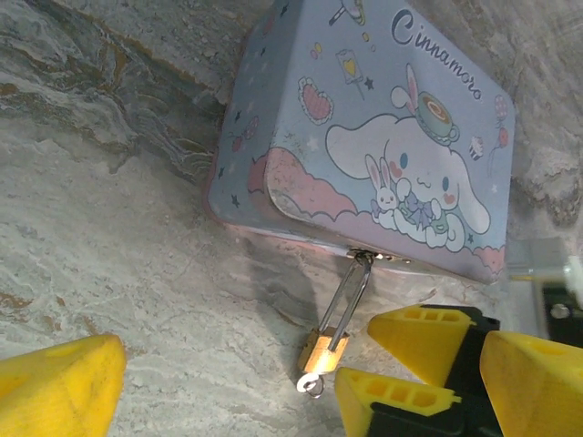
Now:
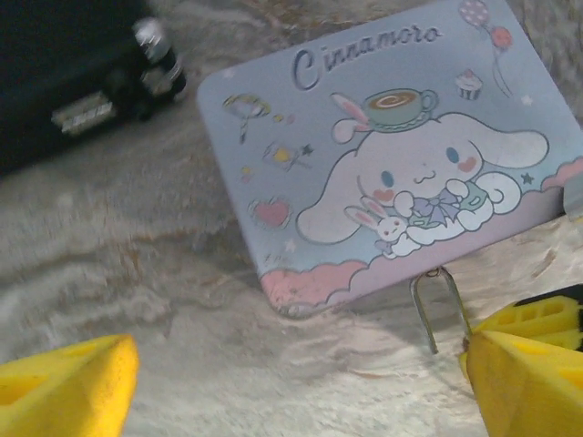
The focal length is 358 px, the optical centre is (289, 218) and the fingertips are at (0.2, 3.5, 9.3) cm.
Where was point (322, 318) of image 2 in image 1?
[275, 247]
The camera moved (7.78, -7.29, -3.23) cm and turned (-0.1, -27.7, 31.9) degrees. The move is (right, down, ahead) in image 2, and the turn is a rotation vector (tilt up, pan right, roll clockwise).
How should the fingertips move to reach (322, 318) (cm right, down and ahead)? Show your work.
Match in image 1: (275, 247)
Lens distortion: small
Corrected for the turn = (275, 247) rotated by (0.1, 27.7, -31.9) degrees = (470, 201)
Disparity in x = 470 - 322 = 148 px
Pixels from centre = 470 - 289 = 181 px
Depth = (focal length * move right - pixels from centre * move ahead) / disparity = (358 * 7.78 - 181 * (-3.23)) / 148 = (2785.24 - (-584.63)) / 148 = 3369.87 / 148 = 22.8 cm
Right of the camera = (x - centre x) * depth / focal length = (322 - 289) * 22.8 / 358 = 2.1 cm
Down from the camera = (y - centre y) * depth / focal length = (318 - 218) * 22.8 / 358 = 6.4 cm
From the fingertips = (right, down, depth) - fingertips = (2.1, 6.4, 22.8) - (0.2, 3.5, 9.3) = (1.9, 2.9, 13.5) cm
Would closing now pinch that exact spot? no
